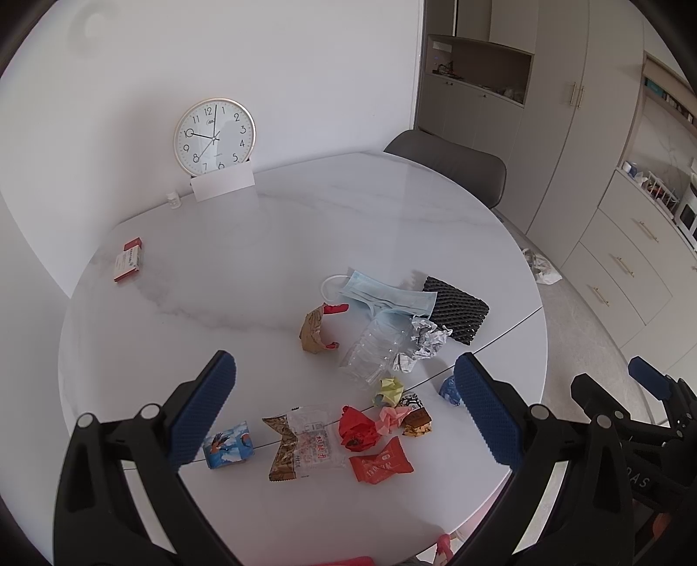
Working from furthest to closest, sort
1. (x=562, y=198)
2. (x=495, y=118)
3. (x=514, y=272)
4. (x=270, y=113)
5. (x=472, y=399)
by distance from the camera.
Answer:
(x=495, y=118) → (x=562, y=198) → (x=270, y=113) → (x=514, y=272) → (x=472, y=399)

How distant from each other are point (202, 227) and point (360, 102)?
0.657 m

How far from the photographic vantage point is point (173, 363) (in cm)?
38.8

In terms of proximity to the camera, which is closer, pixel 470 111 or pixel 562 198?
pixel 562 198

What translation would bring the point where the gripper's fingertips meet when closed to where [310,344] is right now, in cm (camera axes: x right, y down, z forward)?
(-4.8, 5.4, 25.8)

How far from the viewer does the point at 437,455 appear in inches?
12.08

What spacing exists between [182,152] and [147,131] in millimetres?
144

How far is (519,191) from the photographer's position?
1635 millimetres

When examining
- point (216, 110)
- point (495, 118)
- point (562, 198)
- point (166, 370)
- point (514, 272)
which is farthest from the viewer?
point (495, 118)

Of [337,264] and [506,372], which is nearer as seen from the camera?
[506,372]

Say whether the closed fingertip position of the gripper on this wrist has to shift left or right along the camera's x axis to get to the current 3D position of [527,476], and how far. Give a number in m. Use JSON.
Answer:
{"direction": "right", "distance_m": 0.046}

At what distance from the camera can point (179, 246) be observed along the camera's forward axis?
1.903ft

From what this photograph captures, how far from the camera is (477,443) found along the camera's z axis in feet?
1.023

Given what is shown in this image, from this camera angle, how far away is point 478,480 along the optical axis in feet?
0.899

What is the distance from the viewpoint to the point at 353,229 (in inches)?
23.89

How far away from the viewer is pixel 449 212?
2.181 ft

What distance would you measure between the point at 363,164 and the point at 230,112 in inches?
18.17

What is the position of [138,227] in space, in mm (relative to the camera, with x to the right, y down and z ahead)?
(-636, -176, 645)

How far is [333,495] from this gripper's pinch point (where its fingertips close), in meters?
0.284

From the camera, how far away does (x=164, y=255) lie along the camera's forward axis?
0.559m

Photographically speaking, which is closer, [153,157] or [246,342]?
[246,342]

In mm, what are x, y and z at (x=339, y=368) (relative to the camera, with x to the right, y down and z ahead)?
(-5, 130, 398)

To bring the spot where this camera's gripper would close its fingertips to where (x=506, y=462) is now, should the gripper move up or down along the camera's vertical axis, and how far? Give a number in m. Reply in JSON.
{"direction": "down", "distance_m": 0.022}

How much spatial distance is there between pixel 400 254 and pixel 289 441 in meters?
0.418

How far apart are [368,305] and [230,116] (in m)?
0.654

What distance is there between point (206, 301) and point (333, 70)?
760 mm

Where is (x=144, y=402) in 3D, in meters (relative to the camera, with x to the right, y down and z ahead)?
(-0.341, 0.204, 0.334)
